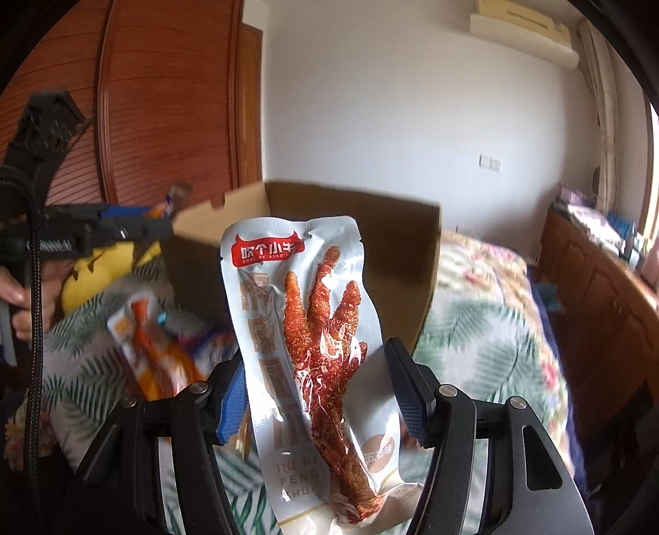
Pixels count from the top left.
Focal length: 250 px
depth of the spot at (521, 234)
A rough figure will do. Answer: 62 in
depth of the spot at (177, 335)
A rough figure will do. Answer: 11 in
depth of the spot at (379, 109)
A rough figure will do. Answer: 63 in
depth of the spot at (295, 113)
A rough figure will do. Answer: 73 in
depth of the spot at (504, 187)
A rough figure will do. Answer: 58 in
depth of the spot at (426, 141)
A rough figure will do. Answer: 62 in
